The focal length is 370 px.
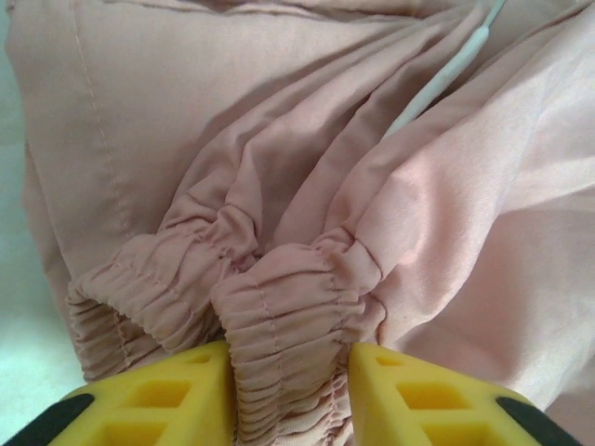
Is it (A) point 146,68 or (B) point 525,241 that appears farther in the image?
(B) point 525,241

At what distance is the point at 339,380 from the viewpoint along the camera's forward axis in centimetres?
9.1

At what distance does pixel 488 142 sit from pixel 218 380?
0.09 metres

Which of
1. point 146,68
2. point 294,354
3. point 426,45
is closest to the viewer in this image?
point 294,354

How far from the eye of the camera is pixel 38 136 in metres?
0.10

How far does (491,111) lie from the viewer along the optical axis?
9.9cm

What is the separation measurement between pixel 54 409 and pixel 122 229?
0.177 feet

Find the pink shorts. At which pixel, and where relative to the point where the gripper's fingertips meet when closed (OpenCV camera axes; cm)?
(186, 111), offset (-3.2, -6.8, 1.5)

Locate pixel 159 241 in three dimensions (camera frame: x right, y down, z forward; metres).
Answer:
(-0.033, 0.004, 0.092)

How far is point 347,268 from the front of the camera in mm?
90

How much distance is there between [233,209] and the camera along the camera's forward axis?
0.10 metres

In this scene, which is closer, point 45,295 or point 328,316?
point 328,316

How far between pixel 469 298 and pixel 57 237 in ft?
0.42

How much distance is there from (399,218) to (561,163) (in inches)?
3.34

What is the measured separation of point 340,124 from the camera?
0.12 meters

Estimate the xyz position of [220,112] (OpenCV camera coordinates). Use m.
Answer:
(-0.022, -0.035, 0.113)

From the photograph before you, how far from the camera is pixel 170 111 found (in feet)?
0.35

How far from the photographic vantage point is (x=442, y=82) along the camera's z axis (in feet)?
0.39
